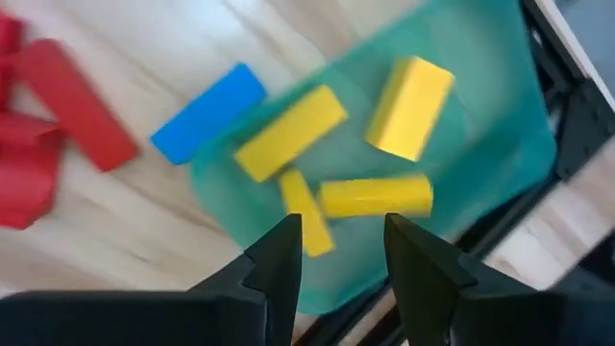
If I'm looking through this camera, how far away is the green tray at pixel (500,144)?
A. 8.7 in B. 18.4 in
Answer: A.
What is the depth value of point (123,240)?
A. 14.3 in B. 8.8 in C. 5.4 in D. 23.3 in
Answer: B.
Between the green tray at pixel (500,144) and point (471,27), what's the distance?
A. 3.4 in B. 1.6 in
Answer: A.
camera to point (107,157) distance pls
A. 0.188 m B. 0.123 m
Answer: A.
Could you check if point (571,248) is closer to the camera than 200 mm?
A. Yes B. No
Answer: B.
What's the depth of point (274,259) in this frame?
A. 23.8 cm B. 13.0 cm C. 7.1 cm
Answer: C.
